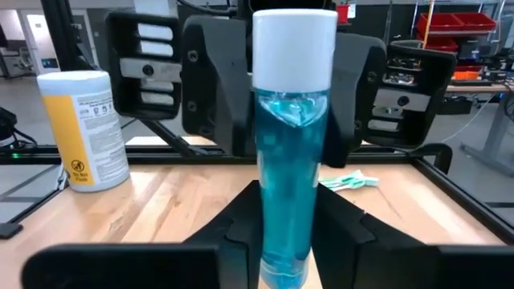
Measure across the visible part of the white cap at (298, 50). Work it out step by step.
Physical size ≈ 2.2 cm
Endpoints: (253, 50), (333, 50)
Apparent size = 333 − 253 = 80 px
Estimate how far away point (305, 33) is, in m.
0.064
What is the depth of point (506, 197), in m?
1.965
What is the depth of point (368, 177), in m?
0.503
